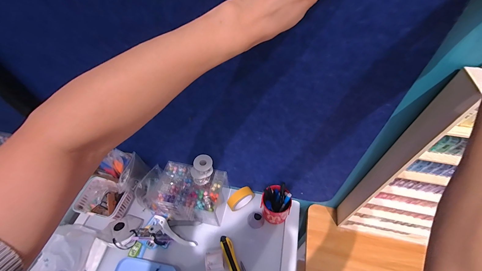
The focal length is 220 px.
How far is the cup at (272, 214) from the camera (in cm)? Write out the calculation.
Edge pixels: (276, 184), (276, 224)
True span ≈ 13.4 cm
Span in pixels = 224 − 184 = 40 px
Depth = focal length × true span ÷ span in pixels = 220 × 13.4 ÷ 40 = 73.7 cm
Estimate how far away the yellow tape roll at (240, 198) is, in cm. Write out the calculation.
Edge pixels: (228, 206), (251, 190)
True span ≈ 10.0 cm
Span in pixels = √((251 − 228)² + (206 − 190)²) = 28 px
Depth = focal length × true span ÷ span in pixels = 220 × 10.0 ÷ 28 = 78.6 cm
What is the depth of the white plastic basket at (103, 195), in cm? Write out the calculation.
Edge pixels: (80, 192), (129, 207)
True span ≈ 18.1 cm
Span in pixels = √((129 − 80)² + (207 − 192)²) = 51 px
Depth = focal length × true span ÷ span in pixels = 220 × 18.1 ÷ 51 = 78.1 cm
